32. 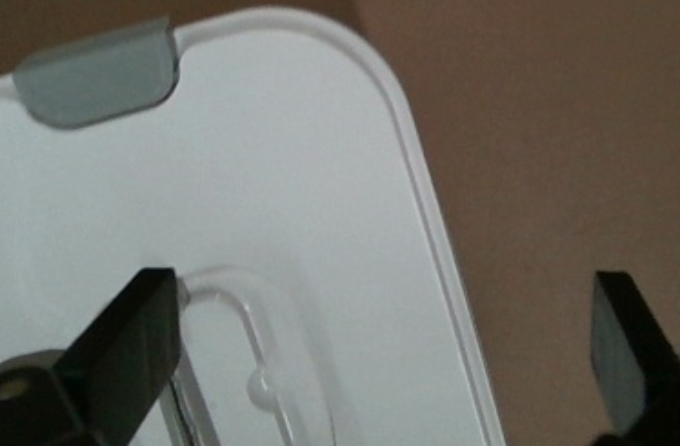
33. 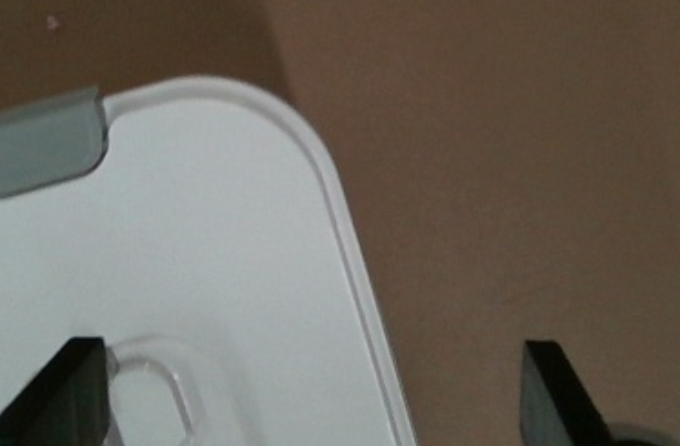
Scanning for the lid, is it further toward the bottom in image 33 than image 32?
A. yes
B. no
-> A
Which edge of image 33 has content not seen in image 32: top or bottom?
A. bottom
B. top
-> B
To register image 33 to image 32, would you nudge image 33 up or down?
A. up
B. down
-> A
